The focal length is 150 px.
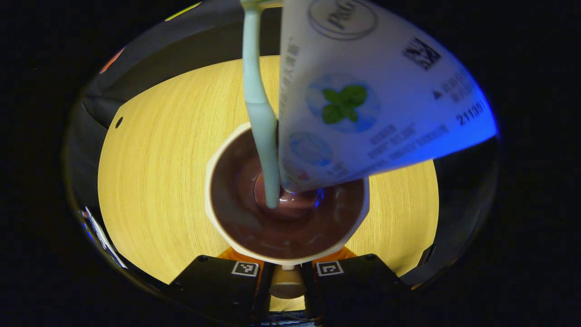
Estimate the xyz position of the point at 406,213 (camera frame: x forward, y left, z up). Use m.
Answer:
(0.307, -0.353, -0.158)

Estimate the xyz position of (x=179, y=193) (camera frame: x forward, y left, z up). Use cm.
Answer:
(29.1, 28.0, -7.7)

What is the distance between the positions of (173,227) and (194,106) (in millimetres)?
405

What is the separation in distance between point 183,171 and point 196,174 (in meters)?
0.047

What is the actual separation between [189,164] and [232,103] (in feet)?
0.703

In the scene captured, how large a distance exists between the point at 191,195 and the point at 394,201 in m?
0.523

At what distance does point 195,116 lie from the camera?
330 mm

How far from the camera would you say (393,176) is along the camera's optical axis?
31.1 centimetres

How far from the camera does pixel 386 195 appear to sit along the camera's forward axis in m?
0.304

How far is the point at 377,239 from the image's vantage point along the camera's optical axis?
286mm

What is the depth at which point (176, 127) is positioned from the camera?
0.324m

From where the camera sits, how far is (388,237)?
0.956 ft

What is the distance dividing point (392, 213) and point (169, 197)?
60.6 centimetres

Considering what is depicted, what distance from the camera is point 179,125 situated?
32.5 centimetres

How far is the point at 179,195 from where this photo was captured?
290 millimetres

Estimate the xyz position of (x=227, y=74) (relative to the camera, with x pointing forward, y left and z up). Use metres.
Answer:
(0.358, 0.203, 0.350)

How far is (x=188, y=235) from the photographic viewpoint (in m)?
0.272

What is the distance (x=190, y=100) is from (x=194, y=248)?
0.499 metres
